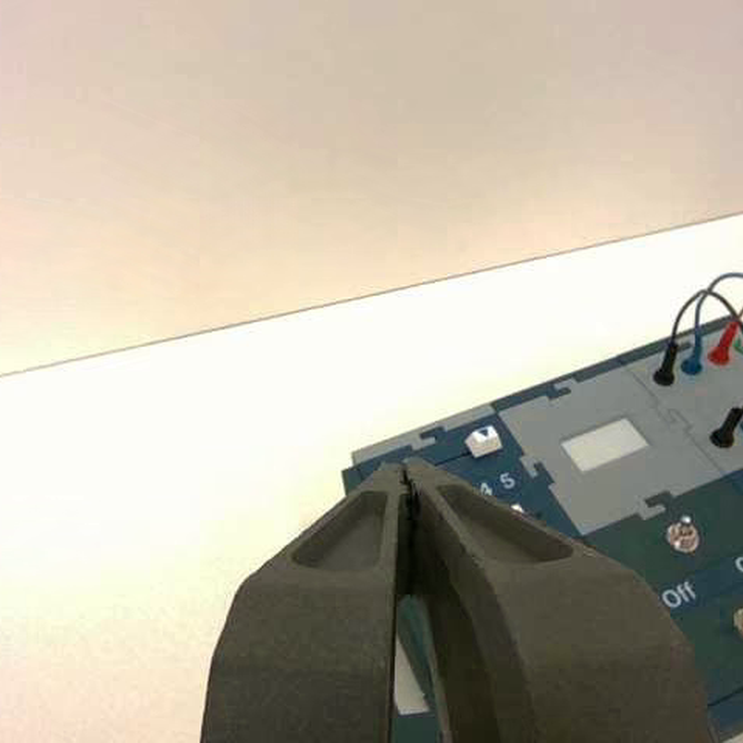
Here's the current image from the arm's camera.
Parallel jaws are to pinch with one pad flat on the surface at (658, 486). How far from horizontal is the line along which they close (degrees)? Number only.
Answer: 90
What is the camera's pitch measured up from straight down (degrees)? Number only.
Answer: 43
